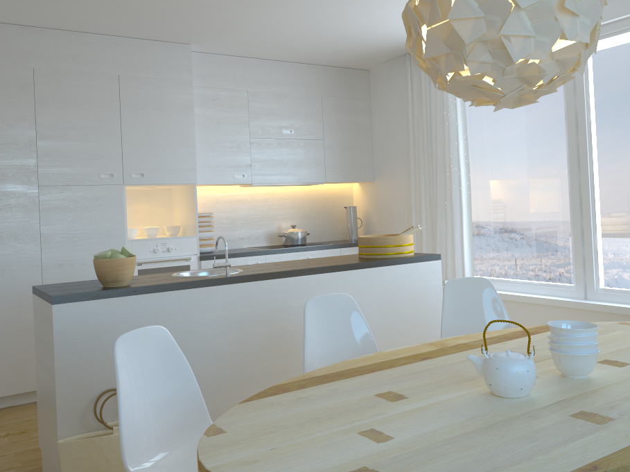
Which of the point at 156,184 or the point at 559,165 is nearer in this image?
the point at 559,165

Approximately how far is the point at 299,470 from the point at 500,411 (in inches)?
23.7

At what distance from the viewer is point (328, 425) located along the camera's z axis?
1.61m

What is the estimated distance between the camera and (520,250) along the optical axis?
4.90 metres

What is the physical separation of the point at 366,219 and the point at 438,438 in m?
5.03

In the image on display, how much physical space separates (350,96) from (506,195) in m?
1.99

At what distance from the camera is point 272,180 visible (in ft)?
18.6

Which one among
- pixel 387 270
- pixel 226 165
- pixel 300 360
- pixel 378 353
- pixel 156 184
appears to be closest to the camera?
pixel 378 353

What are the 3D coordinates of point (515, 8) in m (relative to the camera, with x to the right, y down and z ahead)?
(0.56, -0.64, 1.68)

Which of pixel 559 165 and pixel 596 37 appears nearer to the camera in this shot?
pixel 596 37

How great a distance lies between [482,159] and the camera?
517 cm

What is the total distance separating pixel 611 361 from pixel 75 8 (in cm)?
380

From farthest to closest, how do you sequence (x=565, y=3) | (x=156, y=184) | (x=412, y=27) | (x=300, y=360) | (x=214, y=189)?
(x=214, y=189), (x=156, y=184), (x=300, y=360), (x=412, y=27), (x=565, y=3)

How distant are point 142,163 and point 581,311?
3.47 metres

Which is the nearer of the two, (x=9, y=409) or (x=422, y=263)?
(x=422, y=263)

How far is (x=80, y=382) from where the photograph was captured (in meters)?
2.89

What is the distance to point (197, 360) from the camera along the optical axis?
3.19 m

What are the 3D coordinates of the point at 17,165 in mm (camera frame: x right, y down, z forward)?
(-2101, -501, 4357)

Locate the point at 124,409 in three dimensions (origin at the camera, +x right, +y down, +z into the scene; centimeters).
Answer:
(-60, 55, 199)

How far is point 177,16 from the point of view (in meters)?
4.29

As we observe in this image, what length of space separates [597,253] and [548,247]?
420 mm

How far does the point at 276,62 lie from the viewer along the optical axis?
5.67 meters

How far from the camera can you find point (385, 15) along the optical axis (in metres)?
4.47
